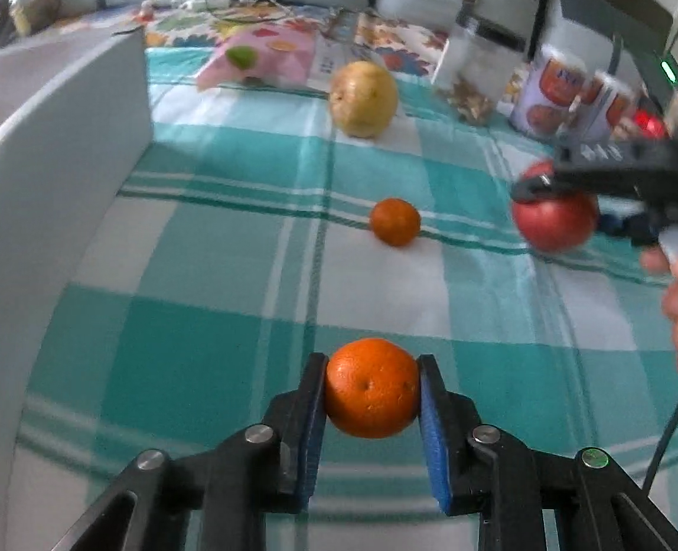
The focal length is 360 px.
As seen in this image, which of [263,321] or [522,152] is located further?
[522,152]

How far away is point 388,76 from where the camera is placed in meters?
0.27

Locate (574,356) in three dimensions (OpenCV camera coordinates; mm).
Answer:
(153, 54, 199)

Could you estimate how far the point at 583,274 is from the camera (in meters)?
0.25

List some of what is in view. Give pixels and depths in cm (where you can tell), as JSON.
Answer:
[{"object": "white box wall", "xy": [20, 188]}, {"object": "apple", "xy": [554, 220], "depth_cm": 20.7}, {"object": "yellow pear", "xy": [364, 99], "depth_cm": 26.6}, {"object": "small mandarin", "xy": [395, 221], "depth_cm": 22.1}]

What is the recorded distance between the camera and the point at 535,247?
9.12 inches

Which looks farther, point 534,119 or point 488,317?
point 534,119

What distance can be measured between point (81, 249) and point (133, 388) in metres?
0.10

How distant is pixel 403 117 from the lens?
0.34 m

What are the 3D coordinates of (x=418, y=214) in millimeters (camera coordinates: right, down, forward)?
(51, -40, 230)

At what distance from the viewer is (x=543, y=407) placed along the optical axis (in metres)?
0.17

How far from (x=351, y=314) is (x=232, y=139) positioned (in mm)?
179

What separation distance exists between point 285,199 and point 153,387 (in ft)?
0.48

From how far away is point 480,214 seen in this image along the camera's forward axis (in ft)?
0.87

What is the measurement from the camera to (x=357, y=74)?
26.5 cm

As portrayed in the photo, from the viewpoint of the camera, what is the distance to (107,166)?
201mm

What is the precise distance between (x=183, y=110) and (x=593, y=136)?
49.4cm

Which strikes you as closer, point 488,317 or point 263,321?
point 263,321
